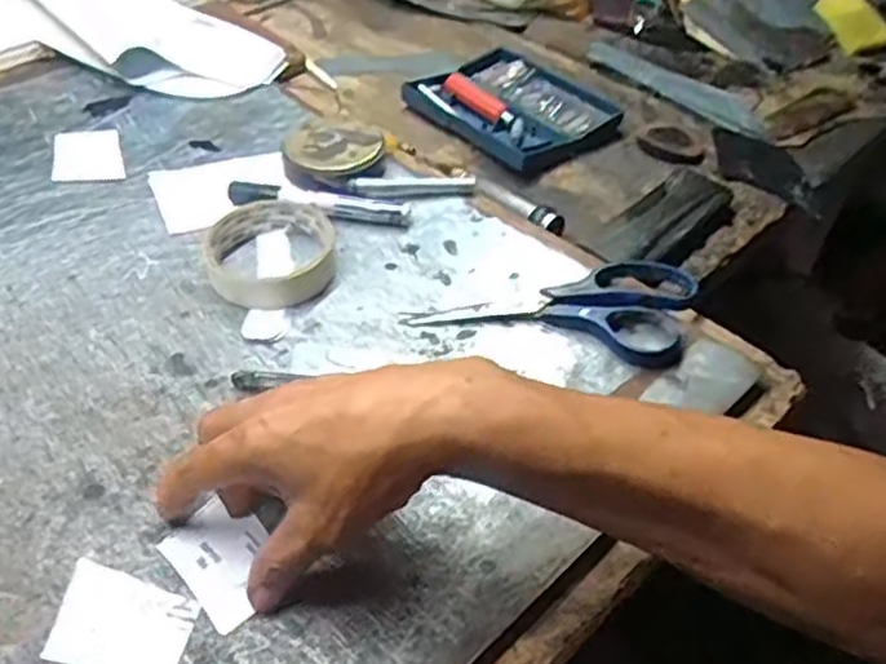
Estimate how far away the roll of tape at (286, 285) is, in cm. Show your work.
Edges: (202, 253), (336, 253)
Actual size across the view ~ 8.8 cm
Apparent size = 336 - 202 = 134 px
Focal length ~ 820 px
Depth = focal length * actual size / apparent size = 820 * 8.8 / 134 = 53.9 cm
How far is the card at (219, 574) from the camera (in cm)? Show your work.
Edges: (187, 521), (254, 613)
Actual size across the view ~ 5.5 cm
Apparent size = sqrt((254 - 187)**2 + (613 - 521)**2) = 114 px
Depth = focal length * actual size / apparent size = 820 * 5.5 / 114 = 39.6 cm
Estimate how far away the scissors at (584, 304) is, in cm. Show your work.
Edges: (406, 313), (680, 361)
Actual size across the view ~ 17.2 cm
Apparent size = sqrt((680 - 406)**2 + (361 - 313)**2) = 278 px
Depth = focal length * actual size / apparent size = 820 * 17.2 / 278 = 50.7 cm
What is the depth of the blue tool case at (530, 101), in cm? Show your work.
Edges: (402, 87), (623, 117)
Actual size across the view ~ 19.9 cm
Apparent size = sqrt((623 - 402)**2 + (117 - 87)**2) = 223 px
Depth = focal length * actual size / apparent size = 820 * 19.9 / 223 = 73.2 cm
